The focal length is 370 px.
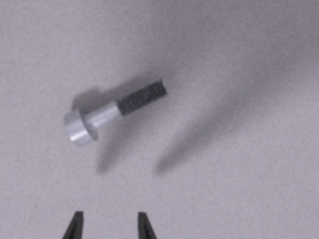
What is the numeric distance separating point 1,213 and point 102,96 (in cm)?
7.9

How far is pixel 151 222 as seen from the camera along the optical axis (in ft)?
0.602

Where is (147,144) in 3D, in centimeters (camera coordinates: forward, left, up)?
(16.4, 0.5, -1.1)

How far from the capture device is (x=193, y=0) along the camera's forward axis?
13.9 cm

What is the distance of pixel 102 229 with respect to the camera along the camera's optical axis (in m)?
0.183

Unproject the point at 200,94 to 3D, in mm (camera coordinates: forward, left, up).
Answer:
(156, -17, 10)

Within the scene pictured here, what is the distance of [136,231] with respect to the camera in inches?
7.28

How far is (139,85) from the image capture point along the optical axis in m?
0.151

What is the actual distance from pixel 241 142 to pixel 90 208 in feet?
0.251

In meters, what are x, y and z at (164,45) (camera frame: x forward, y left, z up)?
(0.145, -0.002, 0.029)

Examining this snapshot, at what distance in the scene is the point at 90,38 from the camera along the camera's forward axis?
0.462 ft

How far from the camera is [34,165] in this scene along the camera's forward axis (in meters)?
0.163

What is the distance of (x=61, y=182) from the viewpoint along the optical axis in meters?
0.169

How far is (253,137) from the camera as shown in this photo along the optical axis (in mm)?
167
